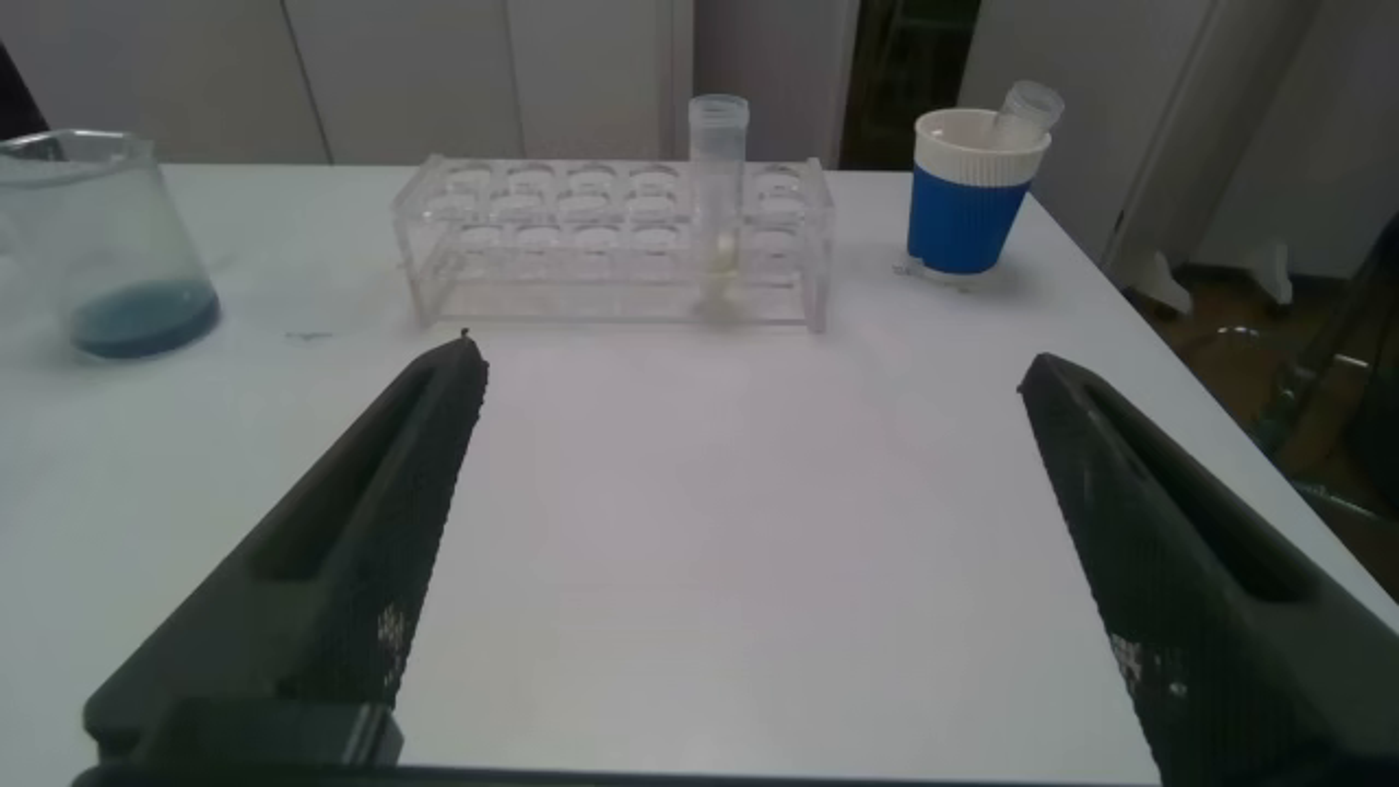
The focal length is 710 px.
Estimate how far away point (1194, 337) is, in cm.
159.8
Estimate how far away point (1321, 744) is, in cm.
6.3
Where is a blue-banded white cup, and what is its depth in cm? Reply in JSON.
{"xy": [973, 160], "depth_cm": 40.0}
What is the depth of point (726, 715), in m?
0.237
